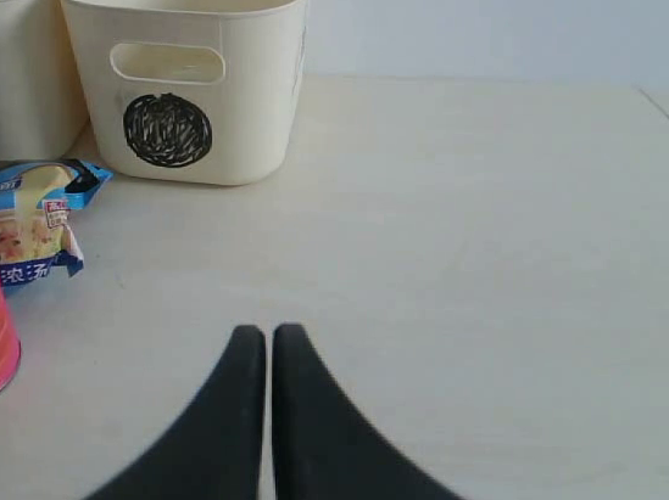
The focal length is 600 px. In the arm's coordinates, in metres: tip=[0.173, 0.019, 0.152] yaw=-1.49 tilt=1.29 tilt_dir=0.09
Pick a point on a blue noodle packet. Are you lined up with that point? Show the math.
Blue noodle packet: at (28, 212)
Where the gripper would land if it went straight down: below the image
Offset right in the image ≈ -0.144 m
Offset up in the image ≈ 0.204 m
Image right, in the arm's axes = (cos(yaw), sin(yaw)) = (cos(-1.49), sin(-1.49)) = (0.081, -0.997)
Image up, in the arm's axes = (-sin(yaw), cos(yaw)) = (0.997, 0.081)
Move = offset right * image right + offset up * image up = -0.144 * (0.081, -0.997) + 0.204 * (0.997, 0.081) = (0.192, 0.160) m
Target = tip + move = (0.173, 0.019) + (0.192, 0.160) = (0.365, 0.179) m
Distance to move = sqrt(0.192^2 + 0.160^2) = 0.250 m
Lined up (within 0.02 m)? 0.250 >= 0.02, so no
